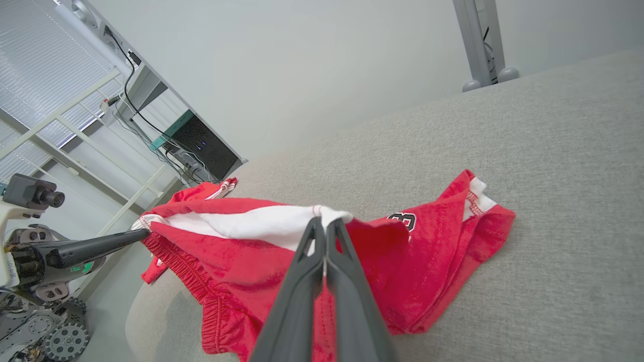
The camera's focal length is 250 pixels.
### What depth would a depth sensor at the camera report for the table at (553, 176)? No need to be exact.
19 centimetres

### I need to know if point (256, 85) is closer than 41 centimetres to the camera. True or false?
False

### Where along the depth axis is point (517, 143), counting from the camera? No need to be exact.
23 centimetres

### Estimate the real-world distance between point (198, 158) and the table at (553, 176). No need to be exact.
164 centimetres

